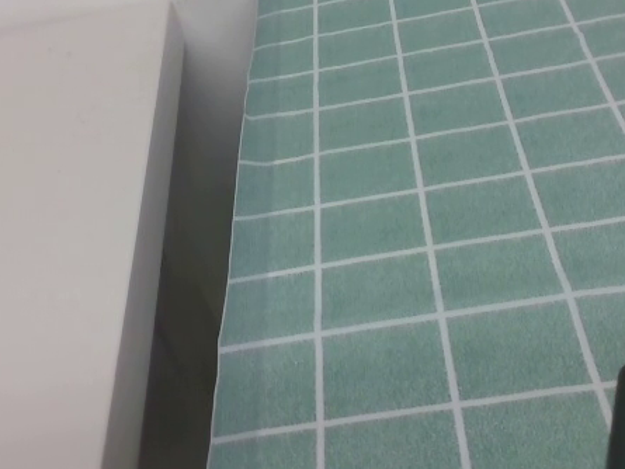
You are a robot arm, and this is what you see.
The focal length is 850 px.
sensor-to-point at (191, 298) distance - 68 cm.
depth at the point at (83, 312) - 36 cm.
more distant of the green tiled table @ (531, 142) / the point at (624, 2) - The point at (624, 2).
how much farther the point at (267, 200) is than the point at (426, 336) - 9 cm.
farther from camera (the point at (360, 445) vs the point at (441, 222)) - The point at (441, 222).
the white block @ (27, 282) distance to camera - 38 cm.
